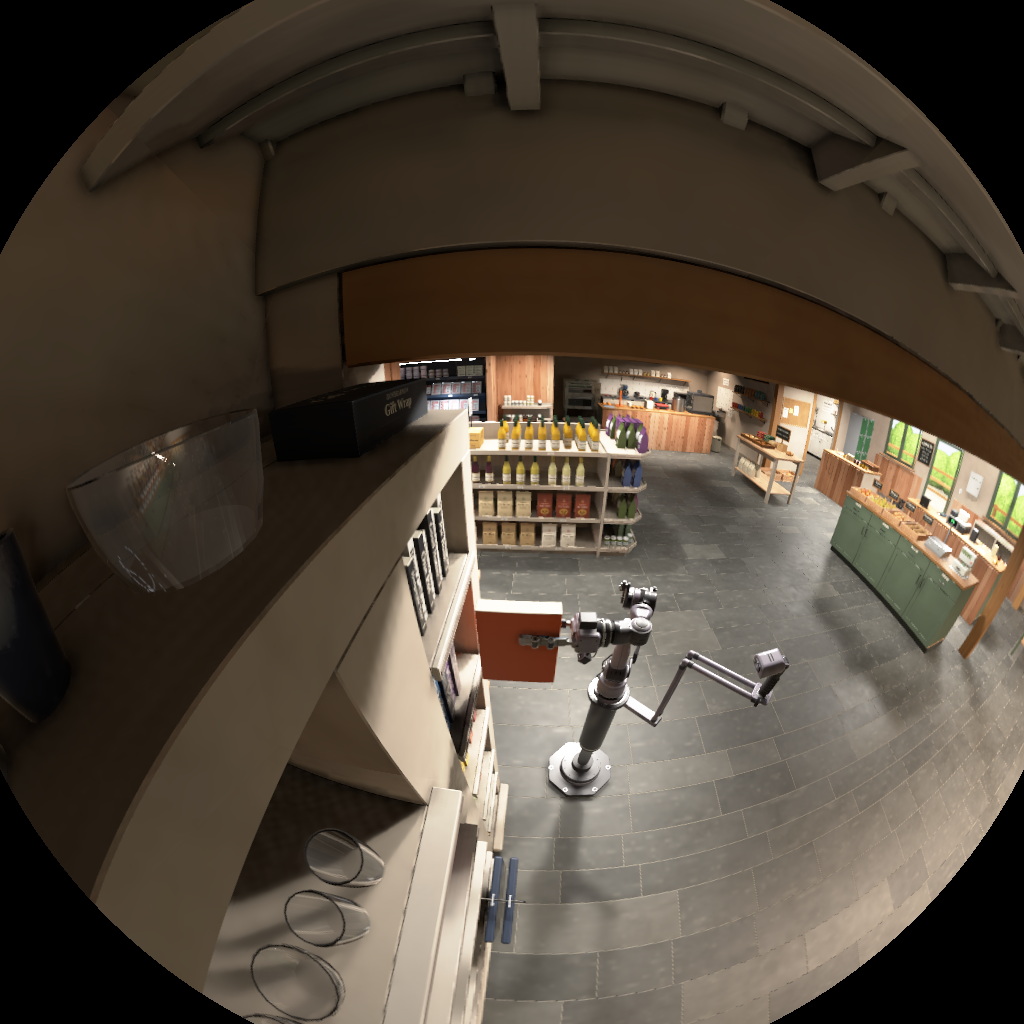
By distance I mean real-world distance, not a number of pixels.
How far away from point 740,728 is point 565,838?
4.462 ft

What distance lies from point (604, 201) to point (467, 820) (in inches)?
52.39

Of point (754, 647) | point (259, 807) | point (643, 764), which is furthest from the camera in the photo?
point (754, 647)

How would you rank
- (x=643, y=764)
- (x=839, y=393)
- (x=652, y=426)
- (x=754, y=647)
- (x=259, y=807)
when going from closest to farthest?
(x=259, y=807) < (x=839, y=393) < (x=643, y=764) < (x=754, y=647) < (x=652, y=426)

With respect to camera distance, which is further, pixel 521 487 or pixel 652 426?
pixel 652 426

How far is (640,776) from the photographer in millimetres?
1505

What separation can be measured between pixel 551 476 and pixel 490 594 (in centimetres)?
125.5

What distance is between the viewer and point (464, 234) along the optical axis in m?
0.414

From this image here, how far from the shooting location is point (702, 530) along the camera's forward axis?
13.329 ft

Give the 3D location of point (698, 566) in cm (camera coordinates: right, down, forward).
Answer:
(203.8, 59.6, 336.9)

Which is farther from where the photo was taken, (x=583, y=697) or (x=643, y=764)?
(x=583, y=697)

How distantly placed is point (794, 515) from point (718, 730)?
448.9 centimetres

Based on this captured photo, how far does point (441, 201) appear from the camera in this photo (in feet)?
1.265

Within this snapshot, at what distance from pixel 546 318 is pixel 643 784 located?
2224mm

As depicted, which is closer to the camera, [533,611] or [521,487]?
[533,611]

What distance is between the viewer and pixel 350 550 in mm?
245

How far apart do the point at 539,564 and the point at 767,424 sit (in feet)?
20.865

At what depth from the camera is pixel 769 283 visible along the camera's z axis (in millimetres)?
403

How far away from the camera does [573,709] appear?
1.998 m

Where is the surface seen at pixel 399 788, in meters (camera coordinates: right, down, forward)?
(-0.150, 0.368, 0.339)

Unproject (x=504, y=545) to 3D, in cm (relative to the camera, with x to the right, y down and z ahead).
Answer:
(-7.9, 35.4, 363.5)

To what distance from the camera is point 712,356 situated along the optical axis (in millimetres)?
483

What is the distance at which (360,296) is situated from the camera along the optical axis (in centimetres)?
48.1
